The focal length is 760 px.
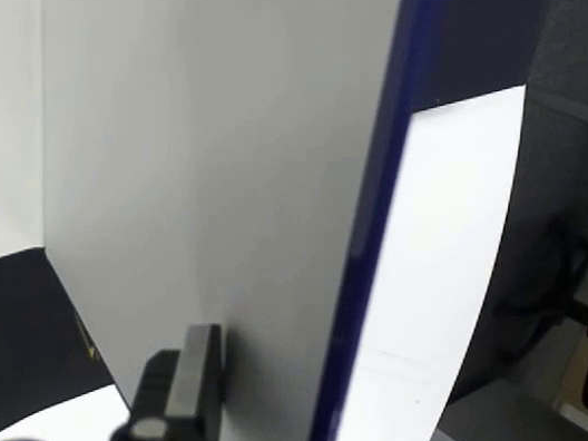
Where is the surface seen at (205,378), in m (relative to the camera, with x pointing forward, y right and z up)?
(0.135, -0.016, -0.028)

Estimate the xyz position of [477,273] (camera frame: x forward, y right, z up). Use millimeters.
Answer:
(694, 166, -49)

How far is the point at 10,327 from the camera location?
0.33 metres

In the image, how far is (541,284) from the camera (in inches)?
120.46

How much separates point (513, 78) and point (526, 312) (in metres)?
2.56

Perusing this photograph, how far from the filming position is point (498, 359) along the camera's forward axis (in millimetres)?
3062

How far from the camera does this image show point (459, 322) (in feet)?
2.34

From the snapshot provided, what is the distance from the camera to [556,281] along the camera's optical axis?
10.156ft

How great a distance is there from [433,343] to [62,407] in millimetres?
401

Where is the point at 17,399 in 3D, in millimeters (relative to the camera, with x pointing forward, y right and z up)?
(347, -128, -83)

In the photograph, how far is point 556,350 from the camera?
345.7 centimetres

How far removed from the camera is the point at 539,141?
8.094ft

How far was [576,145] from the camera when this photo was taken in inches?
106.46

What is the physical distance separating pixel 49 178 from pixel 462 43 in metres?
0.25

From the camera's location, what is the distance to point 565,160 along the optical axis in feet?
8.84

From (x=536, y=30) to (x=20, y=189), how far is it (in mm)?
337

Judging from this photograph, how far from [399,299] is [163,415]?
0.49m
